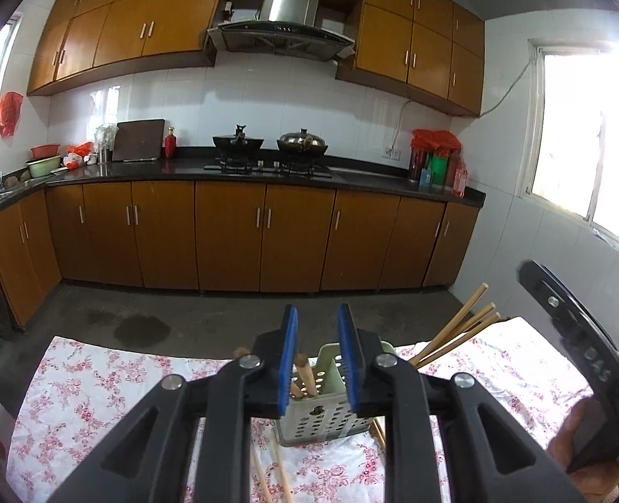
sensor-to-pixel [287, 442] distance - 0.27 m
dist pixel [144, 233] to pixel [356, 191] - 1.22 m
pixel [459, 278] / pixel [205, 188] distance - 1.95 m
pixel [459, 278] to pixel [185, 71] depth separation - 0.51 m
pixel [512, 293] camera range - 1.33 m
